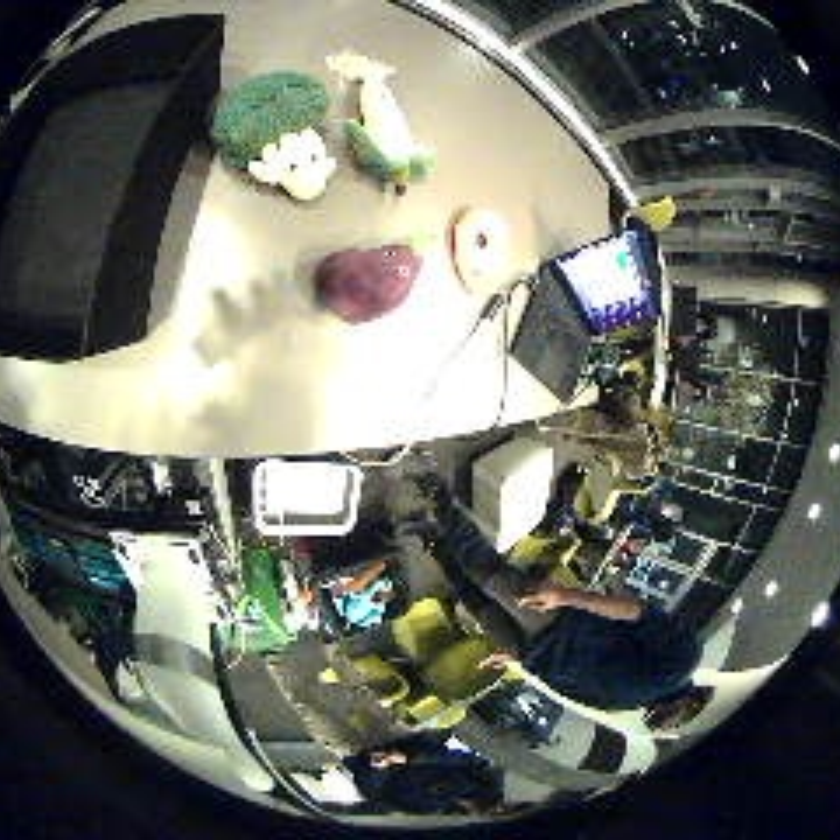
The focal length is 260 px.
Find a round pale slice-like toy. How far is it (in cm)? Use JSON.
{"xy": [477, 246], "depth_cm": 44.5}
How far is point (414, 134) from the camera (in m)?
0.378
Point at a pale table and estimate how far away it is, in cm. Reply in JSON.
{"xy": [260, 376], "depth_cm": 30.4}
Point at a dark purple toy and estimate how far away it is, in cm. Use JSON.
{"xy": [365, 281], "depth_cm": 28.3}
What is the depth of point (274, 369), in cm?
31.4
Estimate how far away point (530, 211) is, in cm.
55.5
